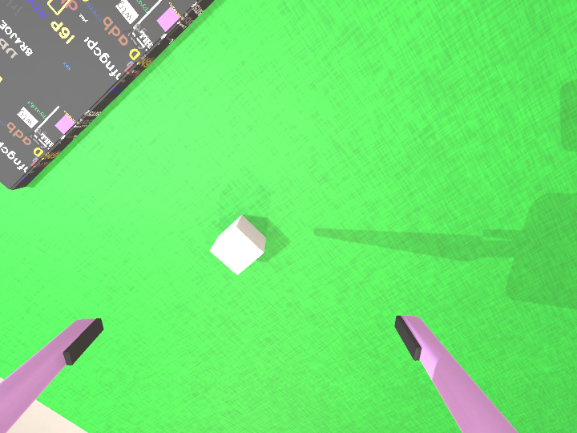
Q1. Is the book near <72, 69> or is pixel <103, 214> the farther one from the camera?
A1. I'd go with pixel <103, 214>.

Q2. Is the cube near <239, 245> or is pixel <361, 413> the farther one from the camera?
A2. I'd go with pixel <361, 413>.

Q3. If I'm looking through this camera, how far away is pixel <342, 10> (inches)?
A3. About 5.9in.

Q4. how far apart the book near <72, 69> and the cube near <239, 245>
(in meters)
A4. Best guess: 0.137m.

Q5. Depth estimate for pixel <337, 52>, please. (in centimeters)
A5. Approximately 15.7cm.

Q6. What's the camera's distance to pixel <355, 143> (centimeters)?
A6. Pixel <355, 143> sits about 17.5cm away.

